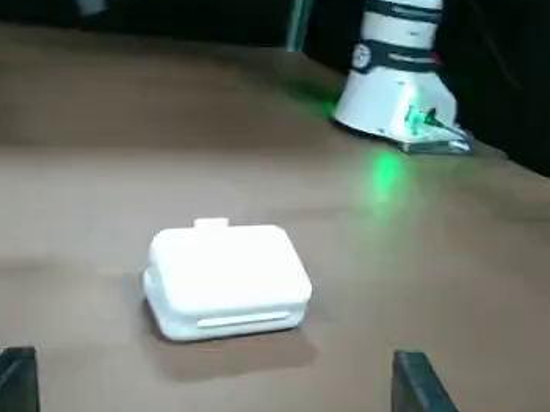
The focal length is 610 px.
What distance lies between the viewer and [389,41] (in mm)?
889

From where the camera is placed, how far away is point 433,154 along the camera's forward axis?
36.52 inches

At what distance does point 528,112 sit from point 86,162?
0.66 m

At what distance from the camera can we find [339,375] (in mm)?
415

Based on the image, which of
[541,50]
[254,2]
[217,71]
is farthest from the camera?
[254,2]

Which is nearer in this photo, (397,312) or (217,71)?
(397,312)

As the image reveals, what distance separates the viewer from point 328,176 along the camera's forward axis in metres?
0.76

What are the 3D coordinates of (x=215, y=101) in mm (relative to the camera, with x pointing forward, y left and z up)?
(989, 98, 173)

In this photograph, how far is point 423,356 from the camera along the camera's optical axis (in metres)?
0.14

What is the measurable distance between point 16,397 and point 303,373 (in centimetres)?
29.7

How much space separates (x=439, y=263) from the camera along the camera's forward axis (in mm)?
593

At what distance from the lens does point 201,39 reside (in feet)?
4.85

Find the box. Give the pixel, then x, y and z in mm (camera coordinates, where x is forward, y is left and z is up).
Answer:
(227, 281), at (418, 32, -51)

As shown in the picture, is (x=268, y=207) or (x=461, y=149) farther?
(x=461, y=149)

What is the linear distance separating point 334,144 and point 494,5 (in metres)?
0.36

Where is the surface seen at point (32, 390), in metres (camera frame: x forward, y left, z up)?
(0.140, 0.056, -0.042)

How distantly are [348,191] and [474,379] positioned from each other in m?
0.32

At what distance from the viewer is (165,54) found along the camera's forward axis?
126.9cm
